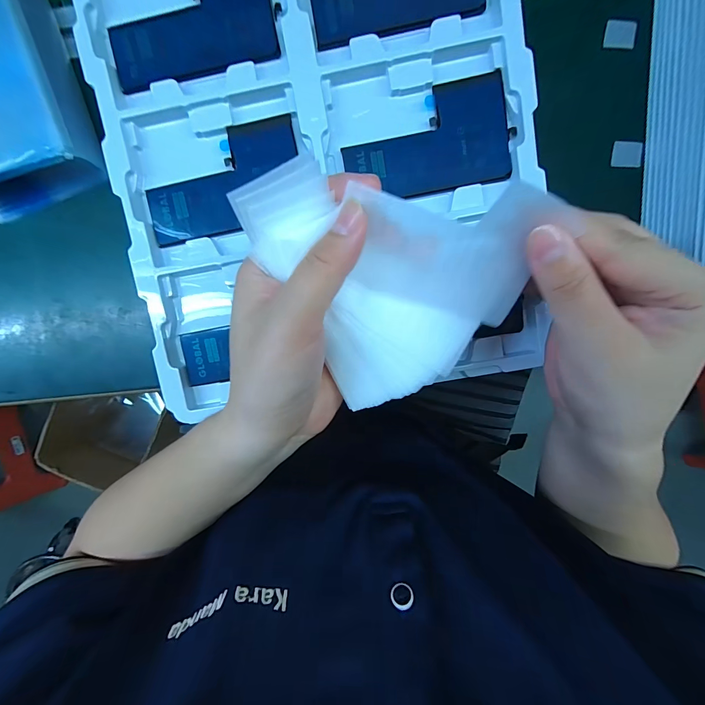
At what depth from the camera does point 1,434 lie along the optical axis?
89.6 cm

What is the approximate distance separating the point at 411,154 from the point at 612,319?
0.159 m

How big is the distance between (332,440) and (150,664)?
0.185 m

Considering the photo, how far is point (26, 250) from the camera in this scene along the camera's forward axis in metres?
0.303

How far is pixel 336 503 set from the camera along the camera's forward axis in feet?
0.712

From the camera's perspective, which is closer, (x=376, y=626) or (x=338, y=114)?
(x=376, y=626)

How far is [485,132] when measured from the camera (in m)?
0.212

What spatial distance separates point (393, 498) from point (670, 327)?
17.5cm

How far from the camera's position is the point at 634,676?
5.62 inches

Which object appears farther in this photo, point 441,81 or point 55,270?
point 55,270

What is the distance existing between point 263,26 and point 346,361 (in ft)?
0.745

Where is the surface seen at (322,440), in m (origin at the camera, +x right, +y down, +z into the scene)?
(-0.028, 0.083, 0.306)

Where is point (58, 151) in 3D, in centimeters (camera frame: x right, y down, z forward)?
(-23.1, -15.8, 25.3)

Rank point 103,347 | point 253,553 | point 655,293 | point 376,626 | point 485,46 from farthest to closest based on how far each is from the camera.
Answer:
point 103,347
point 485,46
point 253,553
point 376,626
point 655,293

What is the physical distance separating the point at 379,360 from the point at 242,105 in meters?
0.194

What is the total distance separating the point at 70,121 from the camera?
262 mm

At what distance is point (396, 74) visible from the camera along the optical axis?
20.9 centimetres

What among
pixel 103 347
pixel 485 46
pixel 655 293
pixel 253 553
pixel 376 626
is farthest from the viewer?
pixel 103 347

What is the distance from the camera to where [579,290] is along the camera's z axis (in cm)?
13.5

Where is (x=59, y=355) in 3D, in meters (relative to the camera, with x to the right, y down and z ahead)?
(-0.283, 0.003, 0.311)

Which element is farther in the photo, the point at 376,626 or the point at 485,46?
the point at 485,46

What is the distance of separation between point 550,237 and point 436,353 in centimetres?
7.0

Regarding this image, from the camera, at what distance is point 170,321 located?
231 millimetres
